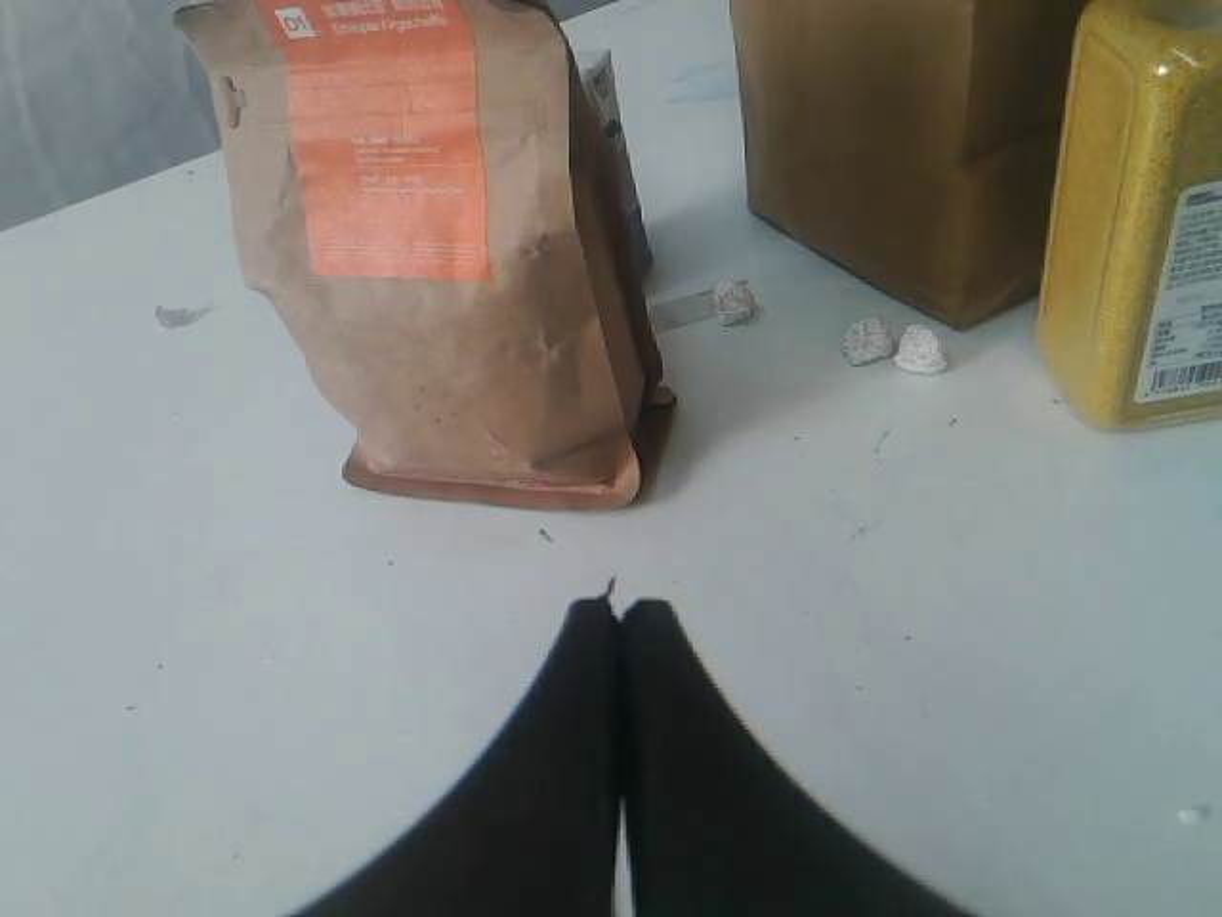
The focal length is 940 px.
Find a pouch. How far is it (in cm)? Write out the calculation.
Location: (451, 251)
Edge pixels: (265, 293), (619, 199)
Apparent size = √((619 − 265)² + (293 − 199)²) = 366 px
Physical size ≈ 11.4 cm
Depth = focal length × physical size / apparent size = 940 × 11.4 / 366 = 29.3 cm
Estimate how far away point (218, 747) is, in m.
0.283
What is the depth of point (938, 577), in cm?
28.1
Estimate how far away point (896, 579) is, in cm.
28.3
